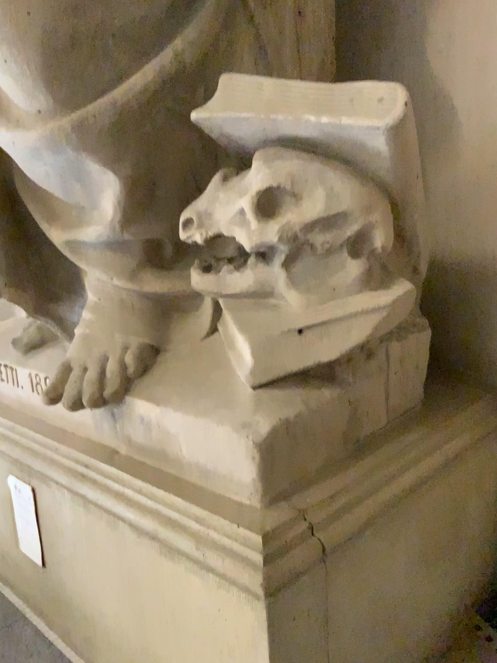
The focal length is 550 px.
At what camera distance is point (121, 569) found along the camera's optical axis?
1070 millimetres

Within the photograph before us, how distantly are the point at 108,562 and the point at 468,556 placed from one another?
2.78 ft

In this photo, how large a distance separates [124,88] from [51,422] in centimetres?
79

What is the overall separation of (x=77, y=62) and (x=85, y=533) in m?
0.92

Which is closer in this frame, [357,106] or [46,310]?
[357,106]

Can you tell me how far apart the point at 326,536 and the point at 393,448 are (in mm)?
281

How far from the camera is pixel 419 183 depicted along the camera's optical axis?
43.8 inches

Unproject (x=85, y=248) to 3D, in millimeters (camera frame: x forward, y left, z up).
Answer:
(1229, 364, 179)

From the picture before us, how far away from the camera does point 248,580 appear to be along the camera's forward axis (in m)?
0.80

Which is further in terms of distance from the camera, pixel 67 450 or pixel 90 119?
pixel 67 450

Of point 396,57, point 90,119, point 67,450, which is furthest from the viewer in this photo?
point 396,57

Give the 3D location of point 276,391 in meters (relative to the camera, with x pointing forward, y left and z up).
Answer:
(0.98, -0.05, -0.11)

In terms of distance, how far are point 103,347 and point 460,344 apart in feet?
3.19

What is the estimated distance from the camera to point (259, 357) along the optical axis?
96 centimetres

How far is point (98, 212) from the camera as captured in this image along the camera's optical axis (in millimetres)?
1160

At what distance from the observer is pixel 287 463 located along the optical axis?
942 mm

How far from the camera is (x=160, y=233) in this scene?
4.00 feet

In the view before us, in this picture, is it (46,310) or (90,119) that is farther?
(46,310)

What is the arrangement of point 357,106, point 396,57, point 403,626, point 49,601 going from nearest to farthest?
1. point 357,106
2. point 403,626
3. point 49,601
4. point 396,57

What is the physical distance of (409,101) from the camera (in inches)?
61.3

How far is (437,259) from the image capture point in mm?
1575

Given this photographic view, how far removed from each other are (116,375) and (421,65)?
1172mm

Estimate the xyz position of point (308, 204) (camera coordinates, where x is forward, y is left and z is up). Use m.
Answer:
(0.97, -0.10, 0.22)
